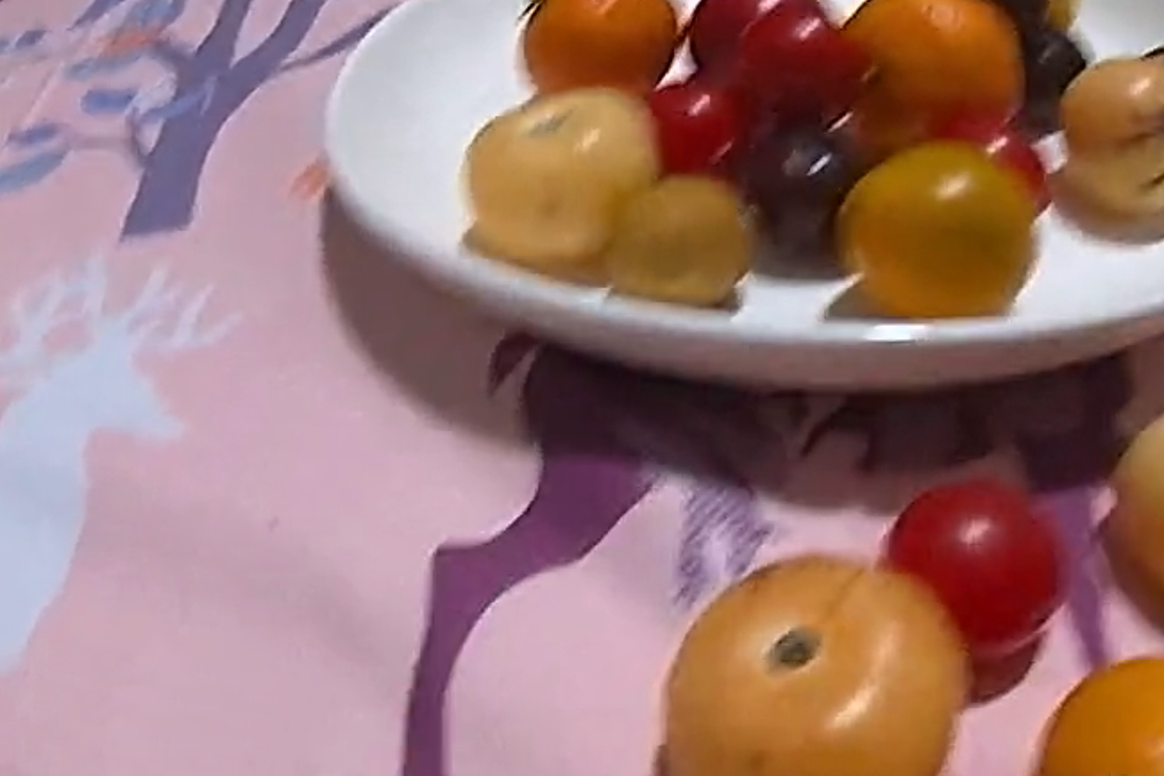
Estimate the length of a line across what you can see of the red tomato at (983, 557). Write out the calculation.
Physical span ~ 2.9 cm
Opposite edges: (922, 494), (1046, 623)
Apparent span = sqrt((1046 - 922)**2 + (623 - 494)**2) = 179 px
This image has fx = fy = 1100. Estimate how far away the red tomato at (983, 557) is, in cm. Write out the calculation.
Depth = focal length * physical span / apparent span = 1100 * 2.9 / 179 = 17.8 cm
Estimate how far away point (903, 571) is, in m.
0.167
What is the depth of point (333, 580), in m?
0.190
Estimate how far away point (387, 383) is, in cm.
22.6
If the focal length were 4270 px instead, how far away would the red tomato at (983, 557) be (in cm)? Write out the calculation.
Depth = focal length * physical span / apparent span = 4270 * 2.9 / 179 = 69.2 cm
